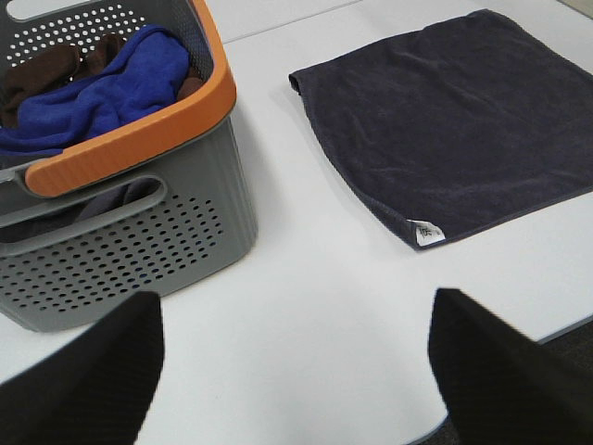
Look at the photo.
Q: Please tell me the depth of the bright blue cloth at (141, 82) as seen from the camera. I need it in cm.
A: 50.3
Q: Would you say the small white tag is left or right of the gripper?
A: right
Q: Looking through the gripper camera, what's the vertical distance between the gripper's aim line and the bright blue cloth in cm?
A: up by 1.6
